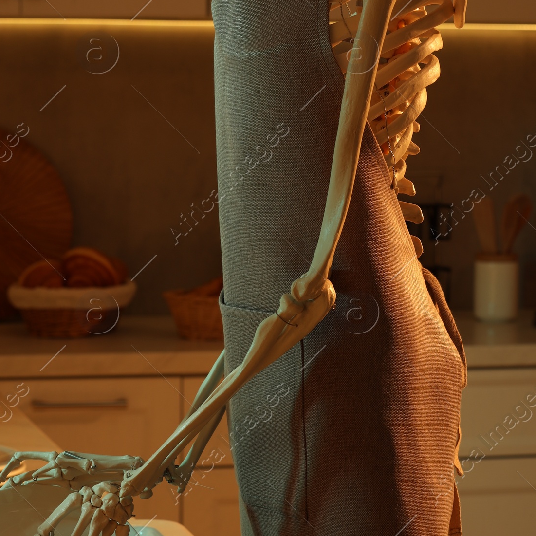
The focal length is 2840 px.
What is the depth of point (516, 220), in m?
5.96
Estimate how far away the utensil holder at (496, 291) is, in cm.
582.0
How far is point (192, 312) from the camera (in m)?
5.24
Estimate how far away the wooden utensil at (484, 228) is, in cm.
595.6
